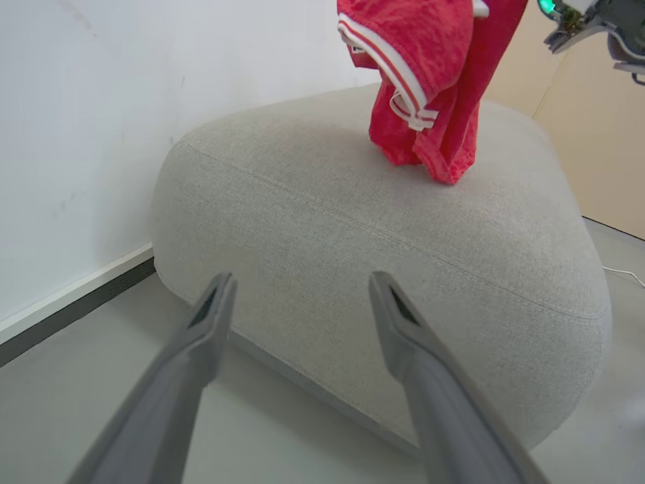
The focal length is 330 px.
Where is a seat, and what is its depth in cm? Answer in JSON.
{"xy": [375, 255], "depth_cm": 31.7}
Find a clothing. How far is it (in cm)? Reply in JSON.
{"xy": [427, 88], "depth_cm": 25.4}
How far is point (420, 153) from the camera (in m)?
0.335
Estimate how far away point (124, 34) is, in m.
0.407
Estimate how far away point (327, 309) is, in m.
0.348
